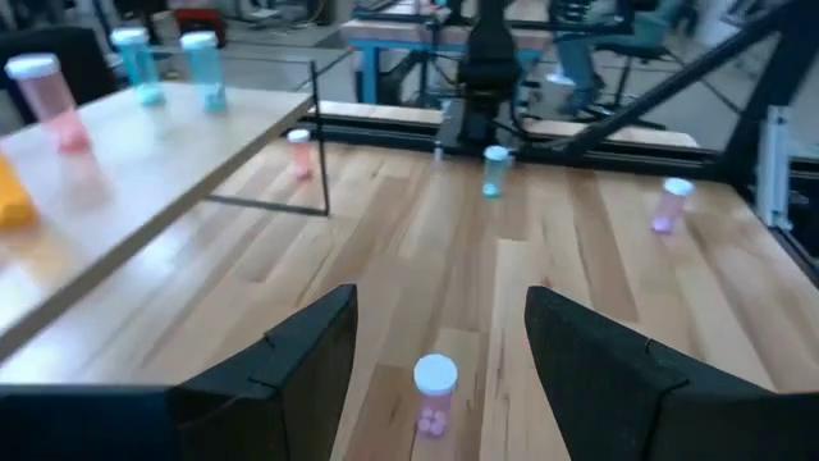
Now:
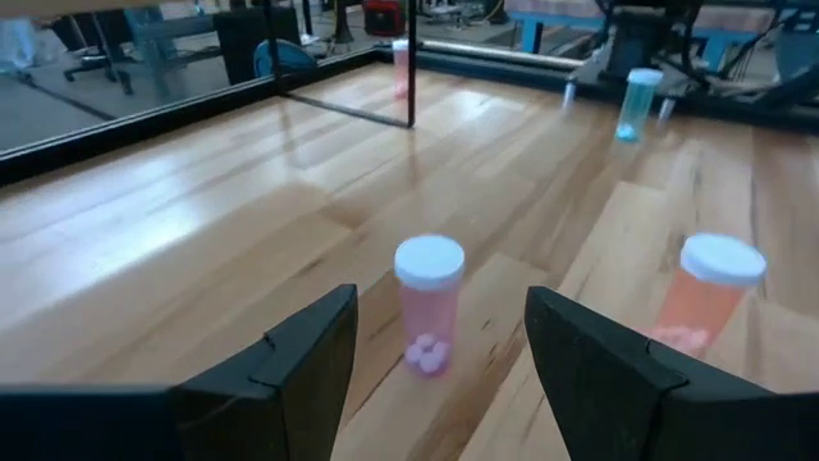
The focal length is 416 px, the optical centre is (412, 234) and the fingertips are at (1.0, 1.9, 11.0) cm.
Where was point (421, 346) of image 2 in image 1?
[427, 418]
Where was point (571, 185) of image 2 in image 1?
[469, 248]
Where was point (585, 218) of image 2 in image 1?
[487, 278]
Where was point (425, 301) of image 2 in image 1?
[432, 400]
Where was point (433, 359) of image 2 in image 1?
[438, 425]
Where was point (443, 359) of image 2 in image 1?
[444, 423]
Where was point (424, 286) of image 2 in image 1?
[433, 393]
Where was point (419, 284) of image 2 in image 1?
[430, 393]
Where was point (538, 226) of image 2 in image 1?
[460, 294]
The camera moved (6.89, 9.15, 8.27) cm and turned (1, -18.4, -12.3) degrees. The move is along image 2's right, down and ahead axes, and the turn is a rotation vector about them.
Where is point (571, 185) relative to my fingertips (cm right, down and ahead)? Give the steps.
In image 1: (469, 248)
Lens distortion: small
With the camera's turn undone = (469, 248) rotated by (-1, 18.4, 12.3) degrees = (610, 286)
Parallax in y = 286 − 185 = 101 px
Pixels from centre = 286 − 234 = 52 px
Depth = (focal length × move down − pixels from centre × move ahead) ÷ parallax = (416 × 9.15 − 52 × 8.27) ÷ 101 = (3806.4 − 430.04) ÷ 101 = 3376.36 ÷ 101 = 33.4 cm
Right of the camera = (x − centre x) × depth ÷ focal length = (571 − 412) × 33.4 ÷ 416 = 12.8 cm
Down from the camera = (y − centre y) × depth ÷ focal length = (185 − 234) × 33.4 ÷ 416 = -3.9 cm
From the fingertips = (right, down, depth) − fingertips = (12.8, -3.9, 33.4) − (1.0, 1.9, 11.0) = (11.8, -5.8, 22.4) cm
Is that point where the fingertips would close? no
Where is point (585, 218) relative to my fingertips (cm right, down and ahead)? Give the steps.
In image 1: (487, 278)
Lens distortion: small
With the camera's turn undone = (487, 278) rotated by (-1, 18.4, 12.3) degrees = (624, 323)
Parallax in y = 323 − 218 = 105 px
Pixels from centre = 323 − 234 = 89 px
Depth = (focal length × move down − pixels from centre × move ahead) ÷ parallax = (416 × 9.15 − 89 × 8.27) ÷ 105 = (3806.4 − 736.03) ÷ 105 = 3070.37 ÷ 105 = 29.2 cm
Right of the camera = (x − centre x) × depth ÷ focal length = (585 − 412) × 29.2 ÷ 416 = 12.1 cm
Down from the camera = (y − centre y) × depth ÷ focal length = (218 − 234) × 29.2 ÷ 416 = -1.1 cm
From the fingertips = (right, down, depth) − fingertips = (12.1, -1.1, 29.2) − (1.0, 1.9, 11.0) = (11.1, -3.0, 18.2) cm
Is that point where the fingertips would close? no
